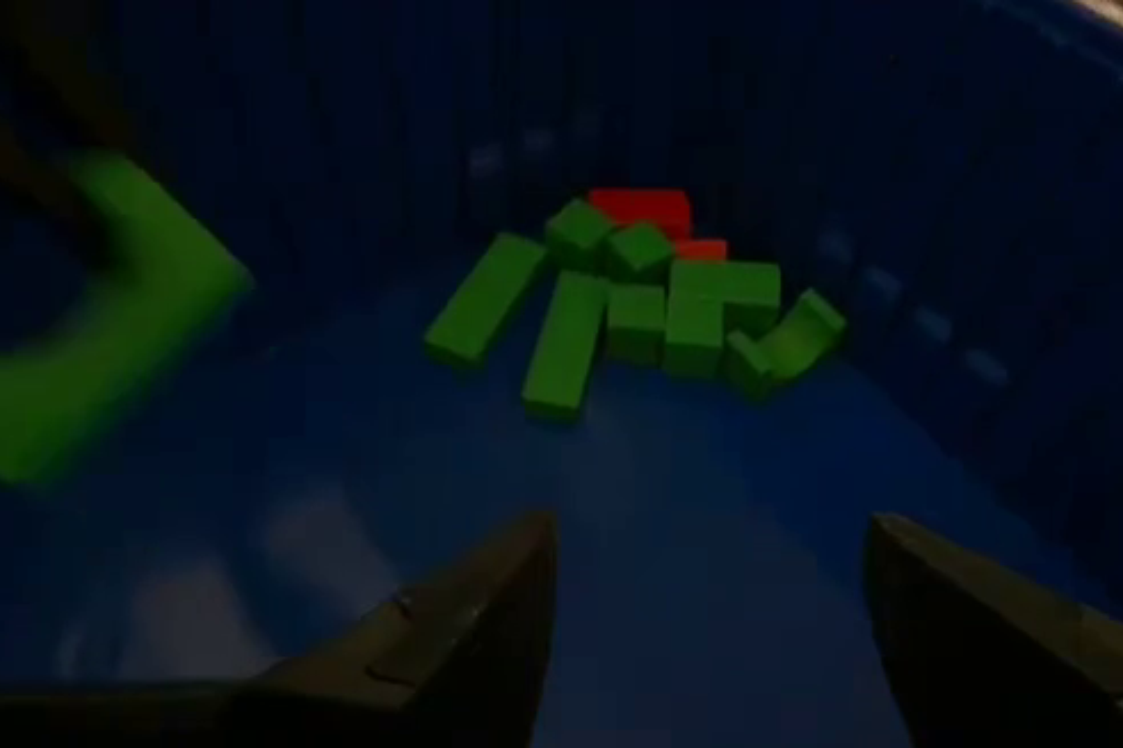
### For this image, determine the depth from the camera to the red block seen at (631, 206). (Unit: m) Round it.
0.44 meters.

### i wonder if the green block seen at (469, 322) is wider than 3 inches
Nope.

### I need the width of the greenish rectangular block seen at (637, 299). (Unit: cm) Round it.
3 centimeters.

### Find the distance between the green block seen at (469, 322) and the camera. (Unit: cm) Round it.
39 centimeters.

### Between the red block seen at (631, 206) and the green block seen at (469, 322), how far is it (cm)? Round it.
13 centimeters.

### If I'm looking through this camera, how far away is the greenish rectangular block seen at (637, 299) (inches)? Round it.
15 inches.

